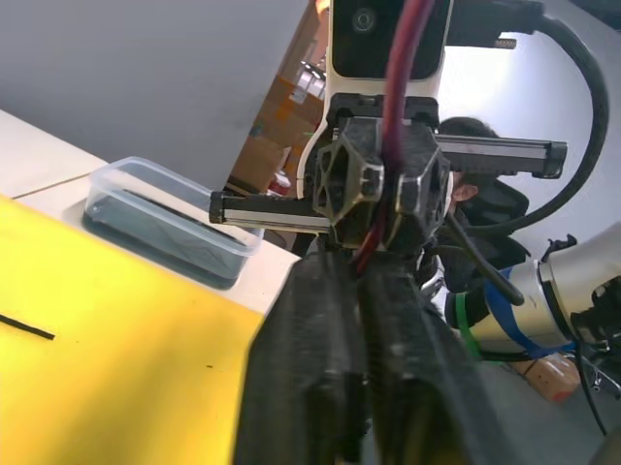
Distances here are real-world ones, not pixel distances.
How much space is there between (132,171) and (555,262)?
0.450 m

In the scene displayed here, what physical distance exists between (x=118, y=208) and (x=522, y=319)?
40.2 centimetres

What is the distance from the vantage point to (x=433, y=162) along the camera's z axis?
0.080 m

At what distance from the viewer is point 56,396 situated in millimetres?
219

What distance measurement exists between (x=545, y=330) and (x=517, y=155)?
0.655ft

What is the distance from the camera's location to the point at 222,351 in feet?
1.060

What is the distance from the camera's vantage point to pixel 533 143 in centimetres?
12.6

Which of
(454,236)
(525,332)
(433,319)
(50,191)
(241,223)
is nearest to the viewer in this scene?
(433,319)

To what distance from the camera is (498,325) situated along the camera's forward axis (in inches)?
11.43

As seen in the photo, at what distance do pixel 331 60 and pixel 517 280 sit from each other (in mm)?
228

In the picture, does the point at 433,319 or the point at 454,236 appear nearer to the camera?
the point at 433,319

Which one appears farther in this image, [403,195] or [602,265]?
[602,265]

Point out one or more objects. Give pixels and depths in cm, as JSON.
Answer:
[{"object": "short black match", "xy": [24, 328], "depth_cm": 24.8}]

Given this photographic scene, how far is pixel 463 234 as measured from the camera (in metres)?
0.208

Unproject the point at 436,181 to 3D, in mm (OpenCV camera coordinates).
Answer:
(27, -10, 80)

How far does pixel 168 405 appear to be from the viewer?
0.250m

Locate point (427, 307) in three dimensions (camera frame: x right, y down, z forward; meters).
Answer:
(0.021, 0.014, 0.068)

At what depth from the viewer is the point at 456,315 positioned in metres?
0.317
